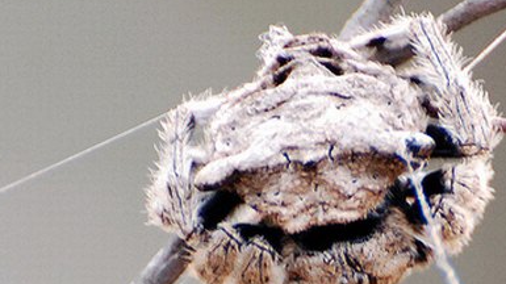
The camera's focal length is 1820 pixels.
The spider at (326, 165) appears at a camera distance of 0.102 meters.
